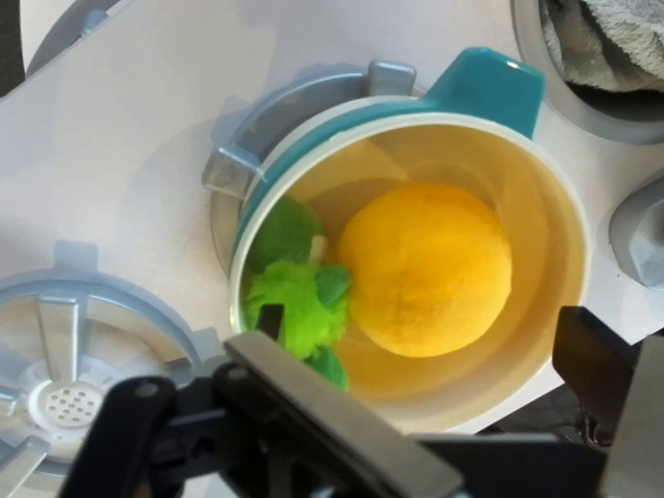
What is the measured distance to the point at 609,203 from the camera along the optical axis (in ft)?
0.870

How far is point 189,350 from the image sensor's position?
0.830 feet

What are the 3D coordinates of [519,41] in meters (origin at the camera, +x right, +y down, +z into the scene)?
(0.081, -0.090, 0.221)

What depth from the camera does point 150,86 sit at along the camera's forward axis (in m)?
0.206

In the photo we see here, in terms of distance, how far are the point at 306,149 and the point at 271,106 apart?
0.066 metres

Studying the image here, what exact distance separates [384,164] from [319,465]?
11.5 centimetres

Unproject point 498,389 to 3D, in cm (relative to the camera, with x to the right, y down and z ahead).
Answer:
(6.7, 5.6, 20.4)

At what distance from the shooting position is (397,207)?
0.177 metres

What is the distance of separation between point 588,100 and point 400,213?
0.131 meters

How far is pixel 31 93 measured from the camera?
0.656 feet

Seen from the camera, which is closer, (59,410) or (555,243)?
(555,243)

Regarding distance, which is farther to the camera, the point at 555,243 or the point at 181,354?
the point at 181,354

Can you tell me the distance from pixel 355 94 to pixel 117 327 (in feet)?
0.498

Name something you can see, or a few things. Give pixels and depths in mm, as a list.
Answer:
- grey towel [656,48]: 230 mm

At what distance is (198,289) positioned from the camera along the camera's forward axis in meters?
0.248

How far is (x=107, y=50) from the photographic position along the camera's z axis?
198 millimetres

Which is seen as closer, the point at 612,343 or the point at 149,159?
the point at 612,343

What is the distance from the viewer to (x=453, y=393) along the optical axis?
0.688 feet
